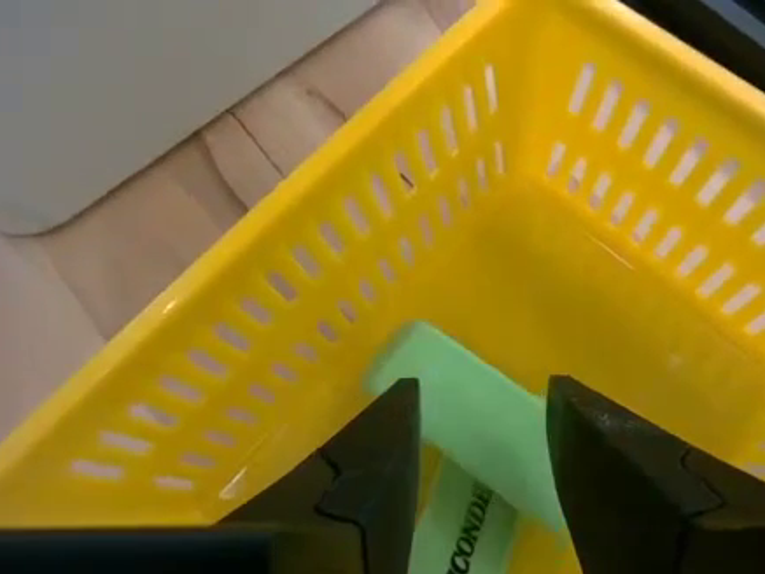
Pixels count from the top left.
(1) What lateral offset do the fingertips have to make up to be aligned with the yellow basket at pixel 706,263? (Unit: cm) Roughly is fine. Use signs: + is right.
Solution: +5
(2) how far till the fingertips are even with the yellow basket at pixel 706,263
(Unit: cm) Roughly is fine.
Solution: 3
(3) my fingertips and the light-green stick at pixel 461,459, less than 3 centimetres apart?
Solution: Yep
